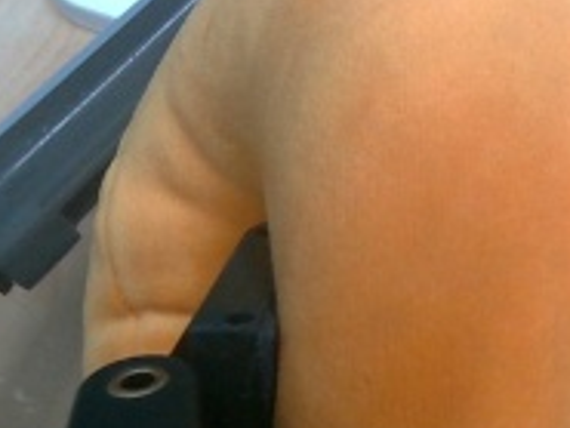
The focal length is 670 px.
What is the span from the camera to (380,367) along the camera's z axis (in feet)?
0.24

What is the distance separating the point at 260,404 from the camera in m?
0.08

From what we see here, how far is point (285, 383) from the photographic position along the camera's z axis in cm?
7.8

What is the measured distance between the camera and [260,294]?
8.5cm

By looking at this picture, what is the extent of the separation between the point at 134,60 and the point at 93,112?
0.63 inches

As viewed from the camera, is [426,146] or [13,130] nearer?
[426,146]

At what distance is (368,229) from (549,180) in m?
0.02

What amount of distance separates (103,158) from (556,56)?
109mm

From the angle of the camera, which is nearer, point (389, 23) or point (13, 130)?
point (389, 23)

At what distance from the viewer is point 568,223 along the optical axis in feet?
0.23

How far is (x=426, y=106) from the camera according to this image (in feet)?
0.24

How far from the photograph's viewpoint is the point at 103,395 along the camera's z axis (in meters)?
0.07

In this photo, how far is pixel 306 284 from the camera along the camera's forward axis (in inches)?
3.02

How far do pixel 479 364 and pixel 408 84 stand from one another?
0.03 meters

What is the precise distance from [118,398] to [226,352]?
0.01 metres

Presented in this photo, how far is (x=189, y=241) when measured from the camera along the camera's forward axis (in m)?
0.11

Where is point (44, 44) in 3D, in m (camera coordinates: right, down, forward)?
(-0.110, -0.079, 0.337)

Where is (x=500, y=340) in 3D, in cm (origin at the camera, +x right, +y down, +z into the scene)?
(2.3, 1.4, 7.0)

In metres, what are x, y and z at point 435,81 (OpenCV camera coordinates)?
(0.017, -0.015, 0.074)

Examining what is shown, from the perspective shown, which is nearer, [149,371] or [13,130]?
[149,371]
